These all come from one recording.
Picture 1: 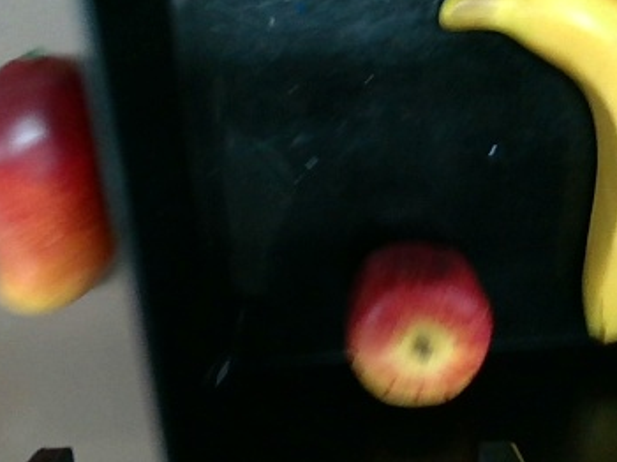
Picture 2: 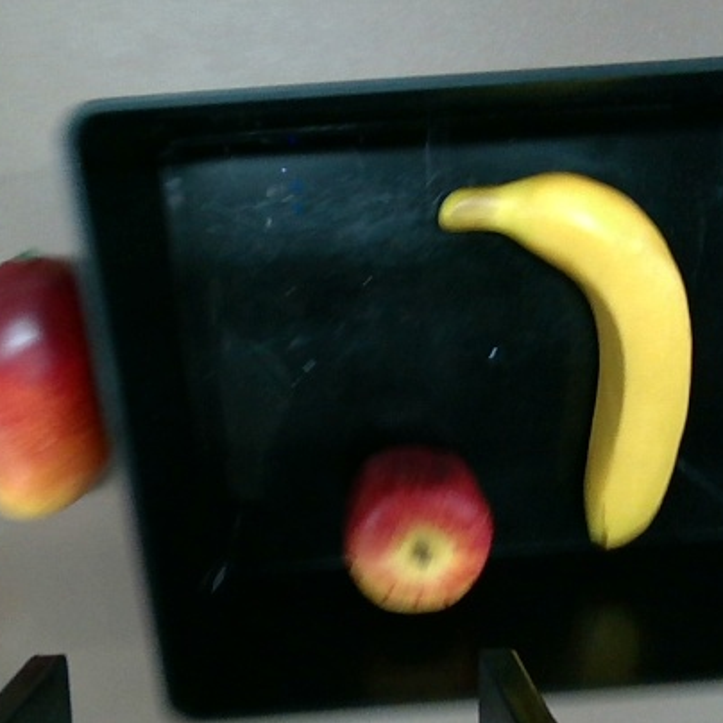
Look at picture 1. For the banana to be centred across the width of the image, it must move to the left.
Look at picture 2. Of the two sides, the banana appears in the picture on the right.
